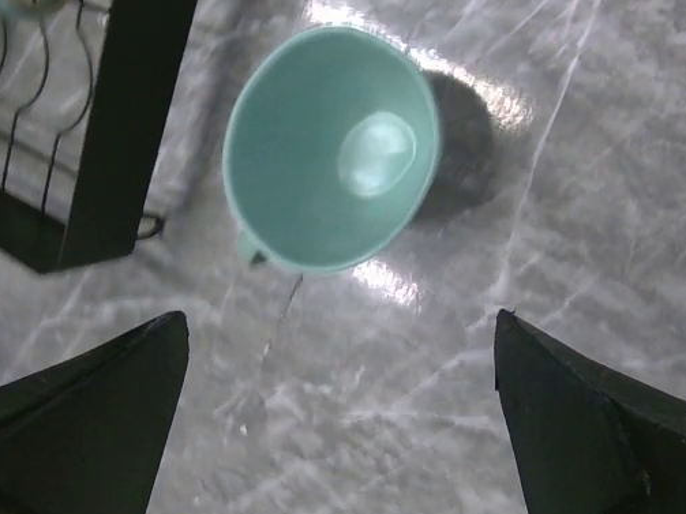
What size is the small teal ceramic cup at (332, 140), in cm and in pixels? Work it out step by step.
Actual span ≈ 9.1 cm
Edge pixels: (332, 26), (332, 271)
Span in the image = 271 − 26 = 245 px
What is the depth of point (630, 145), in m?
0.21
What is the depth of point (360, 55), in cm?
20.0
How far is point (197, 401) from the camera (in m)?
0.33
